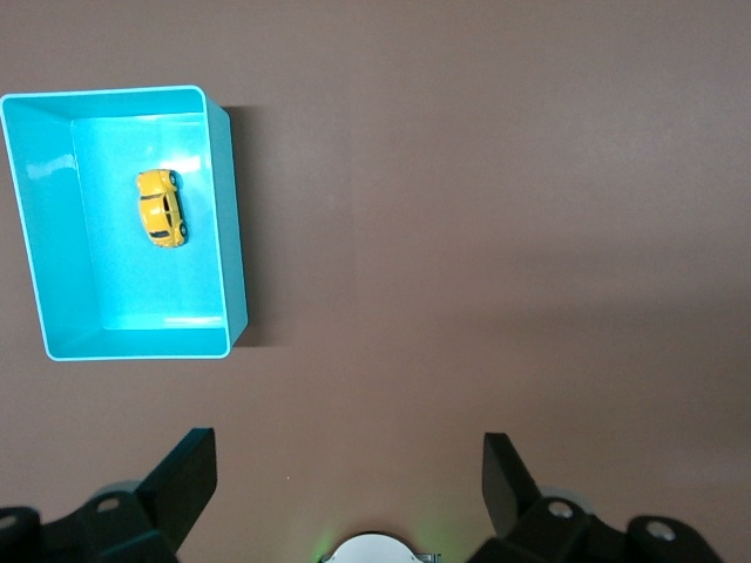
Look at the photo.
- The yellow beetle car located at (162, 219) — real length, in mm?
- 101 millimetres
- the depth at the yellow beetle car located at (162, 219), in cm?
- 59.6 centimetres
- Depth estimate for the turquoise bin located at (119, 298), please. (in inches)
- 26.0 inches
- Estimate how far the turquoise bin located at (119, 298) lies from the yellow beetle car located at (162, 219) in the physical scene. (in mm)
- 156 millimetres
